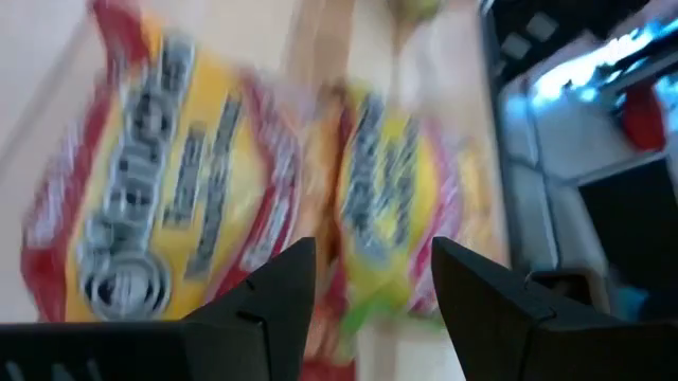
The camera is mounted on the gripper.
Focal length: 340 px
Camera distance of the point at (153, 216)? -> 108 millimeters
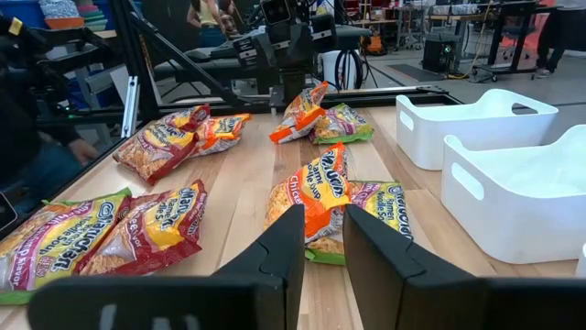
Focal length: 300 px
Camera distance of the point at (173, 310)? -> 36 millimeters
